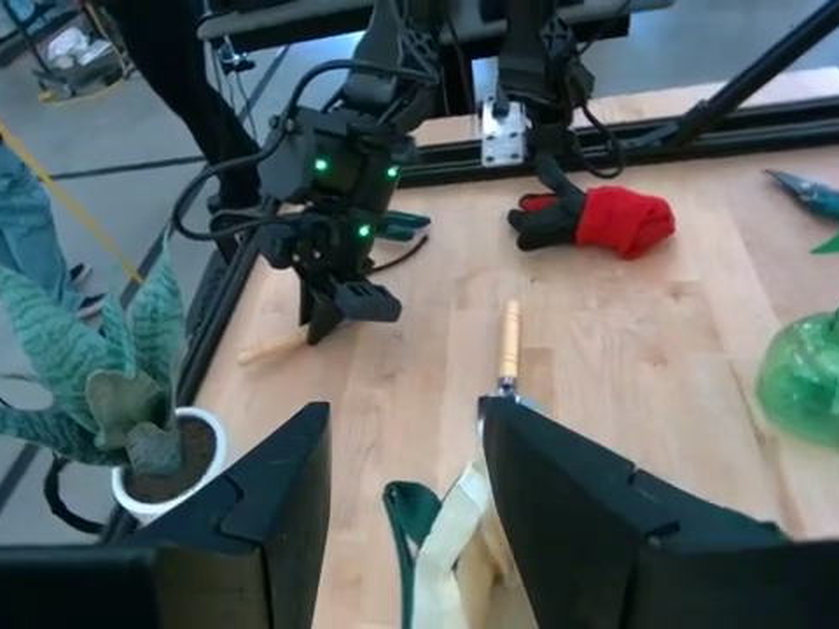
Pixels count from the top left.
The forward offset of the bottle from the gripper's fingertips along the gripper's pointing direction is 0.250 m.
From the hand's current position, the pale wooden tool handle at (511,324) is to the right.
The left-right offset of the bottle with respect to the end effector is 0.316 m right.
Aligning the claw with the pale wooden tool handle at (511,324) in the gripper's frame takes 0.140 m right and 0.130 m down.
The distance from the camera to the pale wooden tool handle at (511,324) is 0.533 m.
